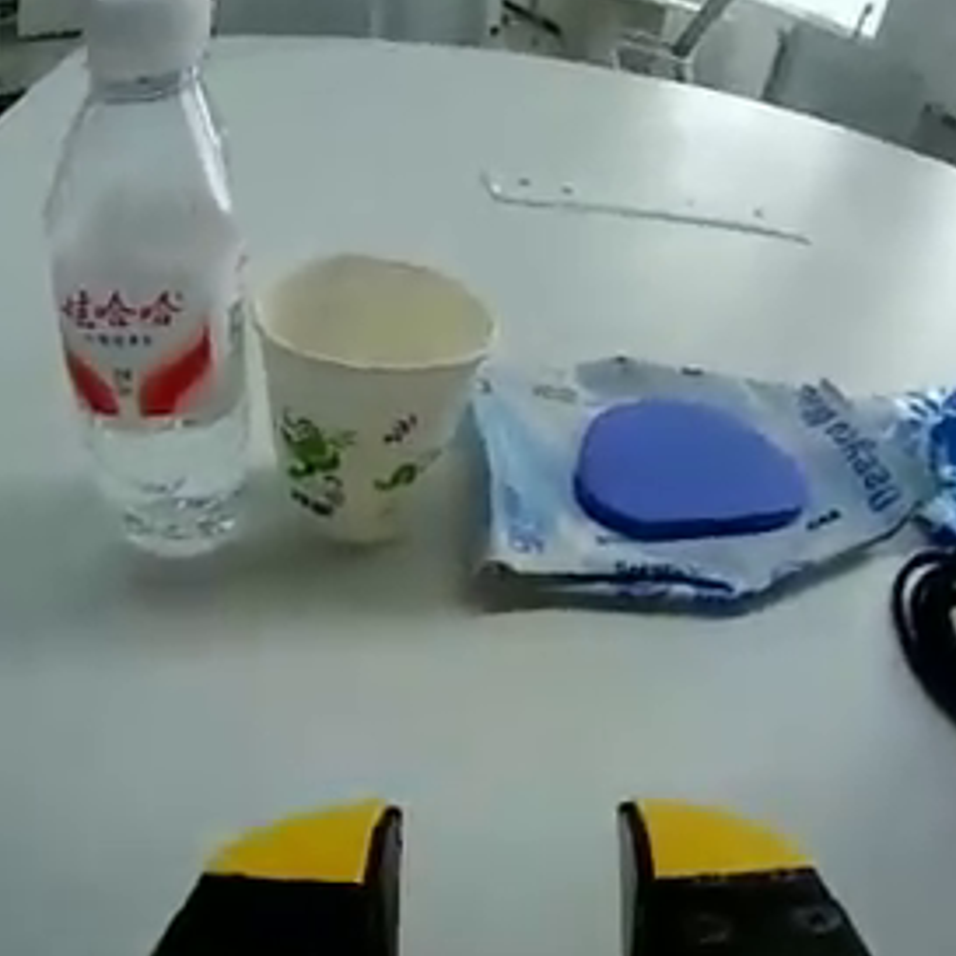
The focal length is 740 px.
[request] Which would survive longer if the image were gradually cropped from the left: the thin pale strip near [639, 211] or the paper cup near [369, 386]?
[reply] the thin pale strip
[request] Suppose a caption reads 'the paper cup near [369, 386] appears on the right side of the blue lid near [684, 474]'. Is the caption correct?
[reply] no
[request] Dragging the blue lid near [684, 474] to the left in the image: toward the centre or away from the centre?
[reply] toward the centre
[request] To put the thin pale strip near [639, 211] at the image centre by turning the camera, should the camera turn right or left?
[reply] right
